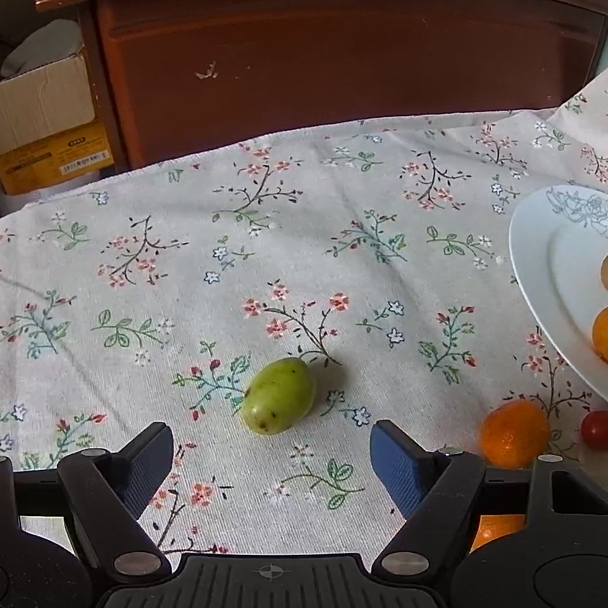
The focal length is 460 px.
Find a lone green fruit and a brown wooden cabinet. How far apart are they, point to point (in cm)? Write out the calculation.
Lone green fruit: pixel (278, 404), depth: about 18.3 cm
Brown wooden cabinet: pixel (333, 51), depth: about 27.0 cm
Gap in the image plane: about 22.0 cm
Depth gap = 27.0 - 18.3 = 8.7 cm
Total distance = sqrt(gap in the image plane^2 + depth gap^2) = sqrt(22.0^2 + 8.7^2) = 23.7 cm
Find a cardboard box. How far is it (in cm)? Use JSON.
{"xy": [39, 123], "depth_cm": 35.8}
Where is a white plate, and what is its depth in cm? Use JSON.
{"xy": [541, 240], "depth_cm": 25.6}
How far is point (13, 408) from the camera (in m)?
0.20
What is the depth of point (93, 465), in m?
0.09
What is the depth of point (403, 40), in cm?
27.2
